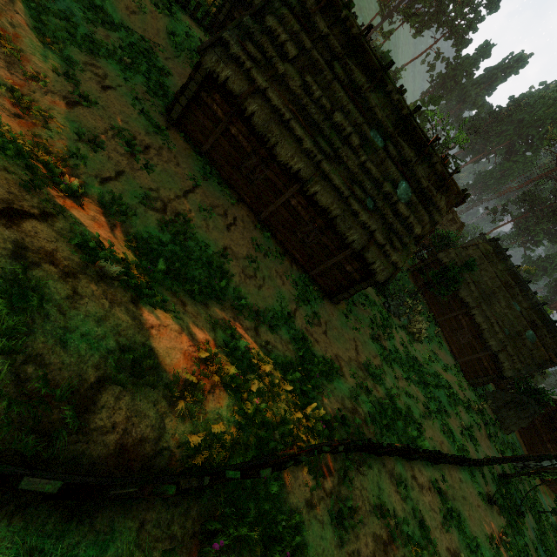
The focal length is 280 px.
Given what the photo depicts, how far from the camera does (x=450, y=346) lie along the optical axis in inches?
1036

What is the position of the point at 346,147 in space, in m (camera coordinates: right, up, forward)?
(3.01, 5.77, 12.27)

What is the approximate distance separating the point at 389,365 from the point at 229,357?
1177 cm

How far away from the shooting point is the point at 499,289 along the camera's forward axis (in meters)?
26.0

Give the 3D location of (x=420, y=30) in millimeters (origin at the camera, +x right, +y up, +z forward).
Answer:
(28964, 50399, 56688)

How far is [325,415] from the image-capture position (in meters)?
8.11

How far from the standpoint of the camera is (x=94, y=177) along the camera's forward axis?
8.26 metres

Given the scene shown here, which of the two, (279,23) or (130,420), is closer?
(130,420)

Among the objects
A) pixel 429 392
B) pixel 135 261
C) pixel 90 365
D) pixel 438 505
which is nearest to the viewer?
pixel 90 365

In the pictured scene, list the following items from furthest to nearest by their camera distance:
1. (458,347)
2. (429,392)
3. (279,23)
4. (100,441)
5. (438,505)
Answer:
(458,347)
(429,392)
(279,23)
(438,505)
(100,441)

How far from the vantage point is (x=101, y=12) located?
12.3 m

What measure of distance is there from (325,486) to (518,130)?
9006 cm

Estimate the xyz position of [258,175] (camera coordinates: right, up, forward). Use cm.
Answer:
(-96, 482, 1302)

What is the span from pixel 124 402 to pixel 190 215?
788 cm

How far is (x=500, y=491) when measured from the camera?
14.8 m

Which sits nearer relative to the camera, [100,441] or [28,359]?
[28,359]

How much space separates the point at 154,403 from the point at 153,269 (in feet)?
15.0

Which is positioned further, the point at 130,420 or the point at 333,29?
the point at 333,29

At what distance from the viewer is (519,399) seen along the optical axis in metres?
23.3

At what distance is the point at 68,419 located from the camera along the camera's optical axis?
319cm

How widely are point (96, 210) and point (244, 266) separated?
5394mm

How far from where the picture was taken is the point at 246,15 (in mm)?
10641

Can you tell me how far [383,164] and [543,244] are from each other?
81.5m
